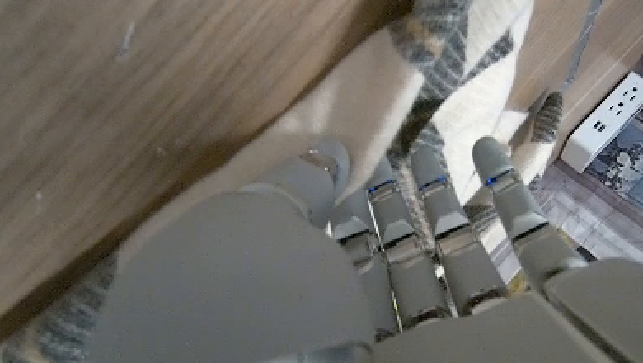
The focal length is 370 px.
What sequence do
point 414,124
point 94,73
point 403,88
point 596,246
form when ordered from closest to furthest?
point 94,73 < point 403,88 < point 414,124 < point 596,246

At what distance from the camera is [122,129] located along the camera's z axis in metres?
0.122

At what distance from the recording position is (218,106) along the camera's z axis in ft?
0.447

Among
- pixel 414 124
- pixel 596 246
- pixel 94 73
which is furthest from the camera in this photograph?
pixel 596 246

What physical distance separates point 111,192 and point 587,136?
62.0 cm

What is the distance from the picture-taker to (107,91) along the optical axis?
113mm

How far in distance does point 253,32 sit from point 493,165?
0.091 m

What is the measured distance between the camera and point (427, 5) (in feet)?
0.444

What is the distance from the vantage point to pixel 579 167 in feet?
1.821

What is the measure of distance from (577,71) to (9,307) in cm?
46.3

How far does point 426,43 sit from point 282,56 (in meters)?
0.051

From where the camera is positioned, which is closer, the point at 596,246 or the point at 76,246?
the point at 76,246

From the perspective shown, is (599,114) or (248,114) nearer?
(248,114)

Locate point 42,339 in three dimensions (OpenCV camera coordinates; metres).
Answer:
(-0.093, 0.050, 0.137)

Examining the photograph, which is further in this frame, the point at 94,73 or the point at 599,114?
the point at 599,114

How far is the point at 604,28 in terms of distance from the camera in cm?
33.5

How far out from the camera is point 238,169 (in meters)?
0.148

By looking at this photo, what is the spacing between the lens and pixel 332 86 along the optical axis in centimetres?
14.7

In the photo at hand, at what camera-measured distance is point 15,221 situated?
0.120 m

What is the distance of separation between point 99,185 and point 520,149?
12.95 inches

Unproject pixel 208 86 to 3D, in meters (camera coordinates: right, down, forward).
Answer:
(-0.034, -0.027, 0.130)

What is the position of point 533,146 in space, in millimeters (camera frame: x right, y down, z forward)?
(198, -31, 320)
